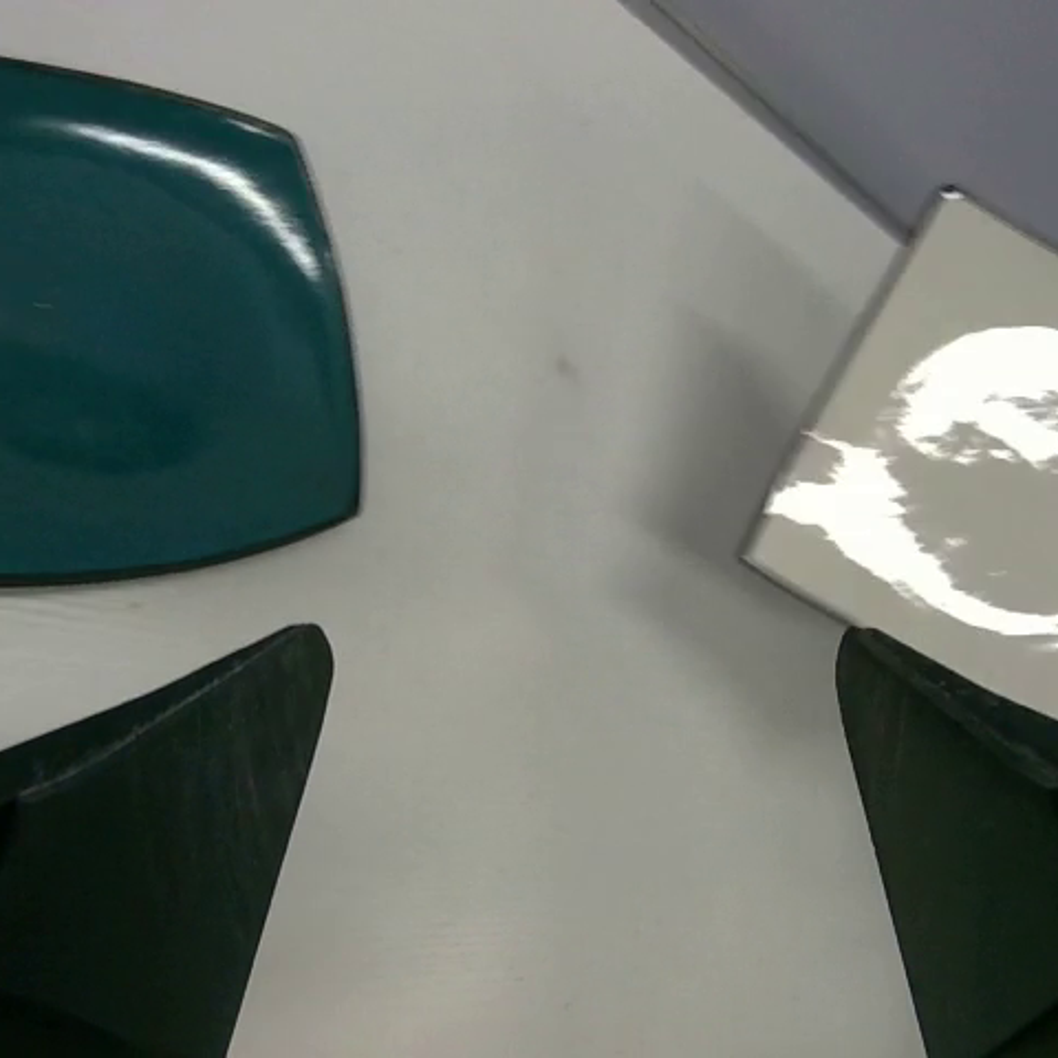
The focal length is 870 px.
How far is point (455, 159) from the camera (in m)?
0.444
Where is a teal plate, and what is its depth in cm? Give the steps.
Location: (142, 408)
Edges: (138, 87), (138, 574)
Size in pixels = 574 - 87 = 487 px
Actual size ≈ 18.1 cm
Depth = focal length * actual size / size in pixels = 870 * 18.1 / 487 = 32.3 cm
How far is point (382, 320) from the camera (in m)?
0.407
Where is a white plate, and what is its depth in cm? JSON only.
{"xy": [1023, 408], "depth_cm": 40.9}
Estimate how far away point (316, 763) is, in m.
0.362
